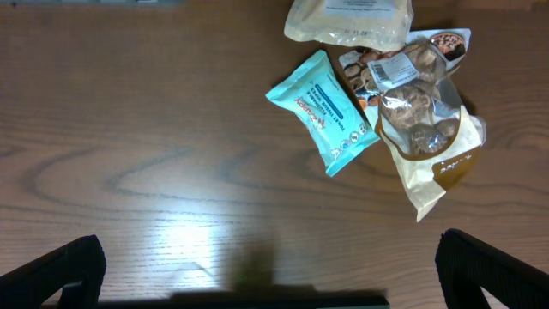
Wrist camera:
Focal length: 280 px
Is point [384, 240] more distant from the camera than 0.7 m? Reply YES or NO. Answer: NO
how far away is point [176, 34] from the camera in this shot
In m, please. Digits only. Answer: 0.326
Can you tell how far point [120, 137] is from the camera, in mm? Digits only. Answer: 335
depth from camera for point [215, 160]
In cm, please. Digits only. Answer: 34.8
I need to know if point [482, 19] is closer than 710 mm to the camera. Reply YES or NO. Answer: YES
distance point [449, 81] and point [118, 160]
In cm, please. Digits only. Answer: 39.9
